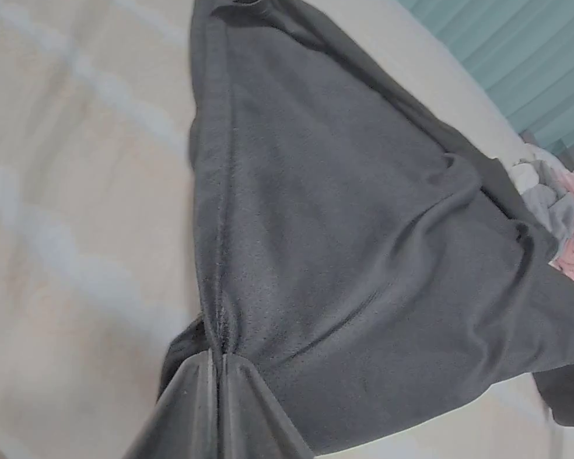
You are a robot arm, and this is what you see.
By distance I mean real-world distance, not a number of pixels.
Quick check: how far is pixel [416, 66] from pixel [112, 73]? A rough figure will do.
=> They're about 0.53 m apart.
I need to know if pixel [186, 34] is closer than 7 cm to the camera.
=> No
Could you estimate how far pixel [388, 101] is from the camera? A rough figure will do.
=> Roughly 0.30 m.
